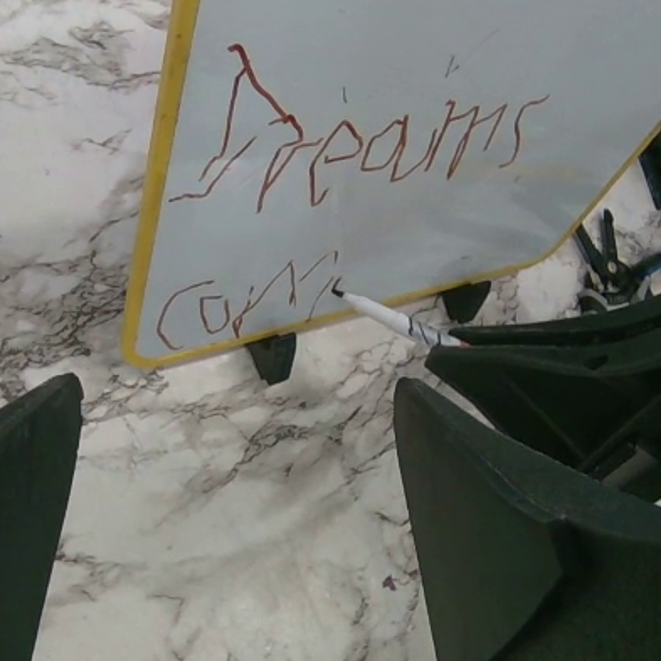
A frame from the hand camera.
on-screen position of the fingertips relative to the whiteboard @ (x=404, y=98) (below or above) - below
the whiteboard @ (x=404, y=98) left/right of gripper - right
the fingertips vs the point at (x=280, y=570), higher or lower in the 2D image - higher
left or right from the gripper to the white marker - right
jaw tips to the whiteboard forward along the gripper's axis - 13.3 centimetres
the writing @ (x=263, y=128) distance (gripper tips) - 10.9 centimetres
